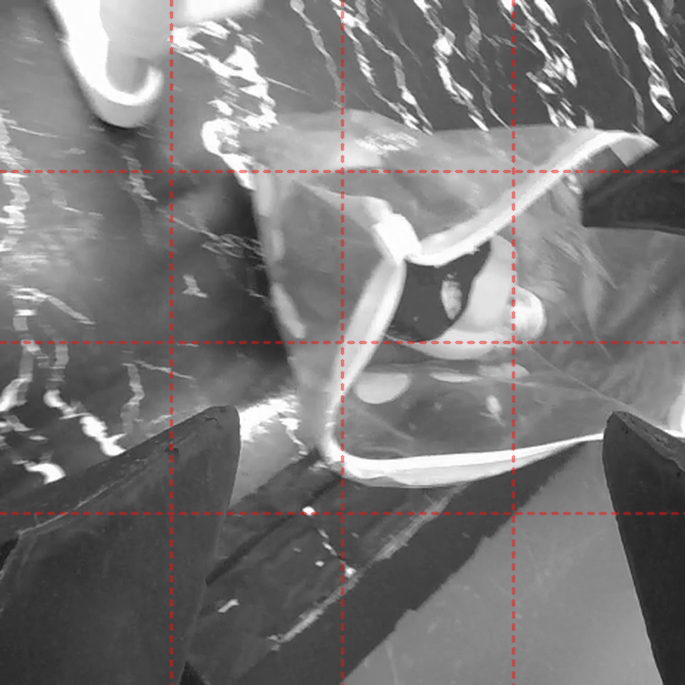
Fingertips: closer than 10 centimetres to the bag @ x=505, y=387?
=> No.
